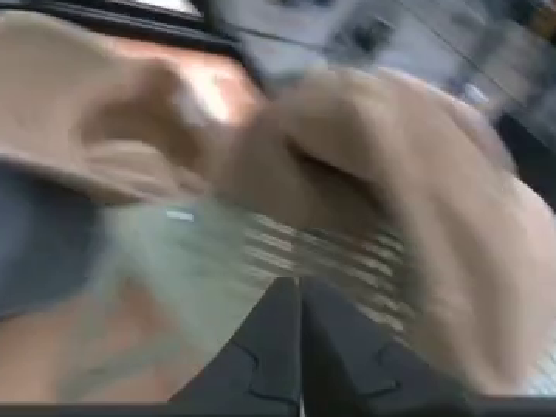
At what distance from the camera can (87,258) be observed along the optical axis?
13.32 inches

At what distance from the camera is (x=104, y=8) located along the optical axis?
24.59 inches

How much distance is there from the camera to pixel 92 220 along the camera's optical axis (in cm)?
33.7

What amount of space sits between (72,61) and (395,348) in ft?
1.162

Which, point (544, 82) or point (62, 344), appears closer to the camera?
point (62, 344)

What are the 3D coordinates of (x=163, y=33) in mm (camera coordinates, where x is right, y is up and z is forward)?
(-151, 229, 648)

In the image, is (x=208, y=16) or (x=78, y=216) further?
(x=78, y=216)

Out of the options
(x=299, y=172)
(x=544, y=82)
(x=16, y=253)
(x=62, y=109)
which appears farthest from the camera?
(x=544, y=82)

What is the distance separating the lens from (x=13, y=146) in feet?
0.971

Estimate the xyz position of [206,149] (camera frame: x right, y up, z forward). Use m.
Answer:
(-0.066, 0.054, 0.454)

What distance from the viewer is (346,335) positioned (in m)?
0.077

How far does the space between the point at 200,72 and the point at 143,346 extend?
416mm

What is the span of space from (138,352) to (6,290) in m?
0.095

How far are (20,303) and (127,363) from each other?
3.01 inches

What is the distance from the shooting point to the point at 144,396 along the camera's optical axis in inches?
12.12

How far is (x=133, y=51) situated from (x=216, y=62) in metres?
0.123

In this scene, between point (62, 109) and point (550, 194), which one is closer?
point (62, 109)

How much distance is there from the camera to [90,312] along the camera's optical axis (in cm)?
33.0

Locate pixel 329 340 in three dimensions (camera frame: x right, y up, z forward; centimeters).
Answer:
(0.8, -2.0, 7.6)

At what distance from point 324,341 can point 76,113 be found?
1.119 ft

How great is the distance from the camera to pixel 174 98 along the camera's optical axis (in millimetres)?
449

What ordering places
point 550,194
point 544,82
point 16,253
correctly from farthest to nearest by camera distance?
point 544,82, point 550,194, point 16,253

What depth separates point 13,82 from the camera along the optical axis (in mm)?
318
